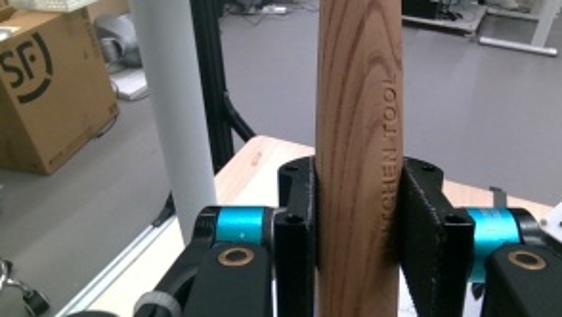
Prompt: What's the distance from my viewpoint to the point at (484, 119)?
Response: 77.2 inches

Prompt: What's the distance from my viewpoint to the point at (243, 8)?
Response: 128.5 inches

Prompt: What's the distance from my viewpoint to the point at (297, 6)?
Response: 130.5 inches

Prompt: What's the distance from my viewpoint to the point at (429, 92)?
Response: 86.5 inches

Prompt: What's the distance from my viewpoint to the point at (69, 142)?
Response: 70.9 inches

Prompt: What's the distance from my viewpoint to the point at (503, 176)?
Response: 63.4 inches

